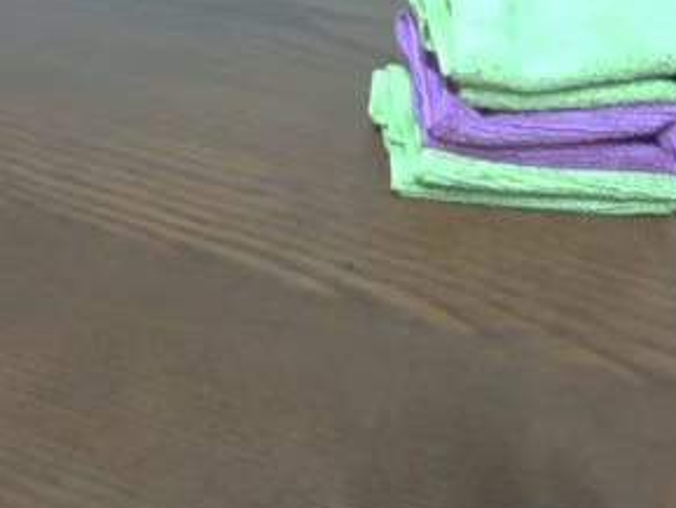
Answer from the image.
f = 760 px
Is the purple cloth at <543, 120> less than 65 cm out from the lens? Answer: yep
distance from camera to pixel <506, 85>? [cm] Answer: 34.3
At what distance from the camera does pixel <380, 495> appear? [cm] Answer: 25.9
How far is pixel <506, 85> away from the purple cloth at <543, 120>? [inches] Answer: 1.2
